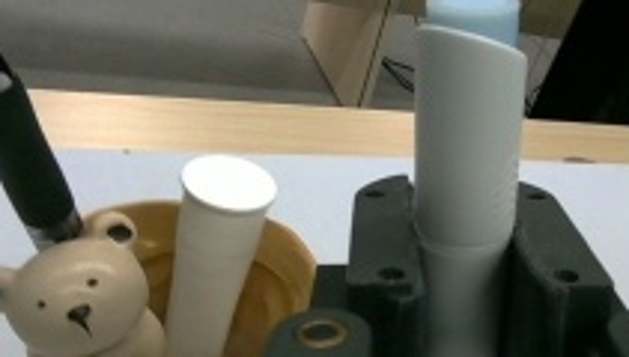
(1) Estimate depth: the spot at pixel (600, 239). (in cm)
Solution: Approximately 38.7 centimetres
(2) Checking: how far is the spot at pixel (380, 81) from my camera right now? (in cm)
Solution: Approximately 203.7 centimetres
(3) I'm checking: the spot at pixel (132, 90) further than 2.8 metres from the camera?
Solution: No
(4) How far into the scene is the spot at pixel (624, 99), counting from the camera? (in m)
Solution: Approximately 1.374 metres
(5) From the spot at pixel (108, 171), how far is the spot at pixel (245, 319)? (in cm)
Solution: Approximately 15.6 centimetres
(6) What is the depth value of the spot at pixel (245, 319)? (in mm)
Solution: Approximately 219 millimetres
